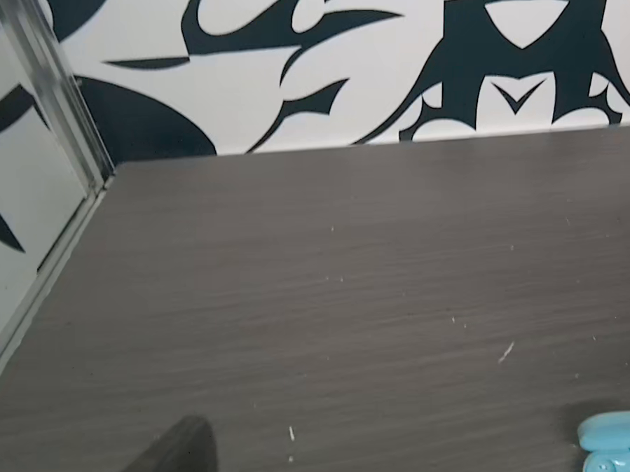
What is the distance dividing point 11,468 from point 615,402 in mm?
457

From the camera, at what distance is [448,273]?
0.477 meters

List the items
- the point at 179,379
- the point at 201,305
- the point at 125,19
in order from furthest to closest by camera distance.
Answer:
the point at 125,19 → the point at 201,305 → the point at 179,379

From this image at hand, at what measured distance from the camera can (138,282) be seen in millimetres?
540

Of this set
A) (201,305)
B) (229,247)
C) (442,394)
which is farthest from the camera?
(229,247)

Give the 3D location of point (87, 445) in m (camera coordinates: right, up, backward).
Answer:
(-0.160, -0.142, -0.423)

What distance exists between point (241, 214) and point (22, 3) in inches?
12.33

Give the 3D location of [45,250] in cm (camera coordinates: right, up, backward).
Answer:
(-30.0, -0.9, -64.7)

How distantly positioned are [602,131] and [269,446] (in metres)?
0.586

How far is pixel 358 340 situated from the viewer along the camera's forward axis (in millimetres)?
440

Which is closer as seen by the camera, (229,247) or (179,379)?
(179,379)

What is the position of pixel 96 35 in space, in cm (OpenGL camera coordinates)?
(-25.3, 23.0, -62.3)

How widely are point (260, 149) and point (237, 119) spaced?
0.172 feet

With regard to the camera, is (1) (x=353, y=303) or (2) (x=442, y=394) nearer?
(2) (x=442, y=394)

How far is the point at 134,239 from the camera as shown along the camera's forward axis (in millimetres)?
590

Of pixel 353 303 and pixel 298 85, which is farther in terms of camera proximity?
pixel 298 85

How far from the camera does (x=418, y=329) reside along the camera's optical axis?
1.436 feet

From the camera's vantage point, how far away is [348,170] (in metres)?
0.631

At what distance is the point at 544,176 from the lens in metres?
0.564

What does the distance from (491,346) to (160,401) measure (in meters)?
0.279

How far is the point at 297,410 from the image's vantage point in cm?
40.7

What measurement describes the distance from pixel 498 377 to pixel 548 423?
0.166 feet

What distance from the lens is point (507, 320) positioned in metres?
0.425
